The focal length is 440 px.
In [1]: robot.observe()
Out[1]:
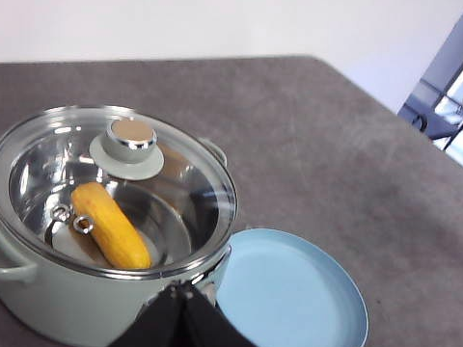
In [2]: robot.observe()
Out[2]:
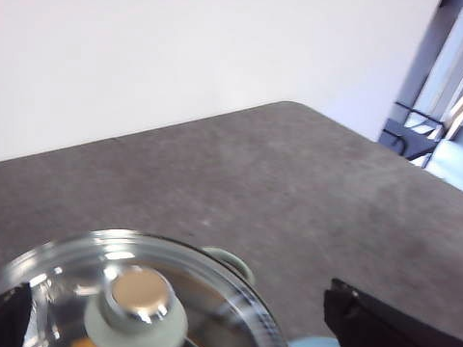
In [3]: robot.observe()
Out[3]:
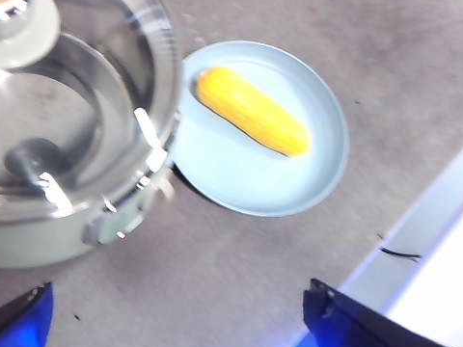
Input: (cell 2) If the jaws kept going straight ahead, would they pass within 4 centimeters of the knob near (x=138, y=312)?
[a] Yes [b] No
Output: b
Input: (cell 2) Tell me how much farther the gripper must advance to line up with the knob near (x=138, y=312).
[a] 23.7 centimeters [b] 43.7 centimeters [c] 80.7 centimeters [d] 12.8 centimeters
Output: d
